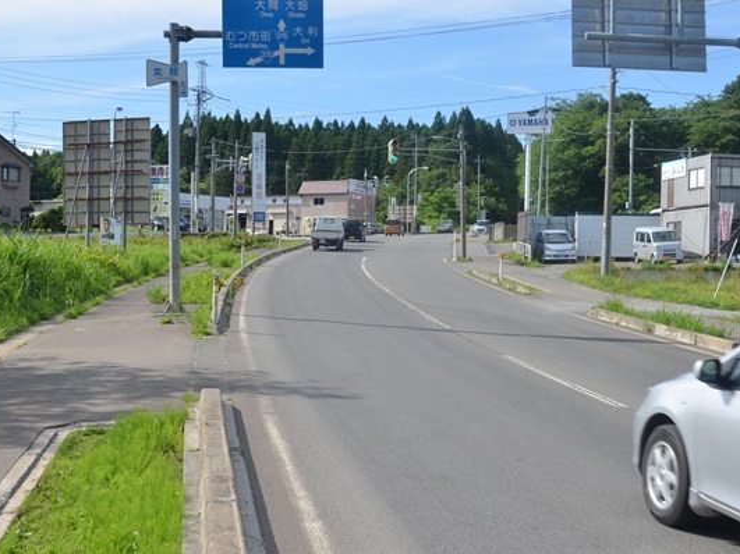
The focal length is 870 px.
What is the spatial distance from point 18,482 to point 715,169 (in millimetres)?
44941

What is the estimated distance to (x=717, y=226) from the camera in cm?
4588

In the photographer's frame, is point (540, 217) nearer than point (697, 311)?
No

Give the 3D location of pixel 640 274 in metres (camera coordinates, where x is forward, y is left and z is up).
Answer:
(36.28, -11.24, 0.09)

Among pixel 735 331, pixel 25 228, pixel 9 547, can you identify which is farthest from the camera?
pixel 25 228

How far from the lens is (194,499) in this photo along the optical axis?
616cm

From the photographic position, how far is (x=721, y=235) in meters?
43.7

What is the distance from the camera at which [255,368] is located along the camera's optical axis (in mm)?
13040

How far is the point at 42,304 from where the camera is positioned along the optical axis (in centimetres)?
1878

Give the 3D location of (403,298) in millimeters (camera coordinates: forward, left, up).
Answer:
(25703, -987, -639)

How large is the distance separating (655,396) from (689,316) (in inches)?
533

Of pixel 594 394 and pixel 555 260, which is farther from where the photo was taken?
pixel 555 260

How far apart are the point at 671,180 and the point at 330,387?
4444 centimetres

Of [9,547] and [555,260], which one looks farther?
[555,260]

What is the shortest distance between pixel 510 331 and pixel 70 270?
11178 mm

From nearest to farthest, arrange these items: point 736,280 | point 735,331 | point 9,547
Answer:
point 9,547
point 735,331
point 736,280

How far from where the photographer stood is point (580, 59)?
16258mm

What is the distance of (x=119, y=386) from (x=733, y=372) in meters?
7.82

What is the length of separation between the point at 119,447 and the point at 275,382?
4538mm

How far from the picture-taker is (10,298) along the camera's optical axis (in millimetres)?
17838

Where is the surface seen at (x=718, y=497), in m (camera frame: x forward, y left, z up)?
(5.45, -2.17, -1.38)

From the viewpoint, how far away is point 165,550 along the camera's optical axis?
199 inches

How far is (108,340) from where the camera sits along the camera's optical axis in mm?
15188
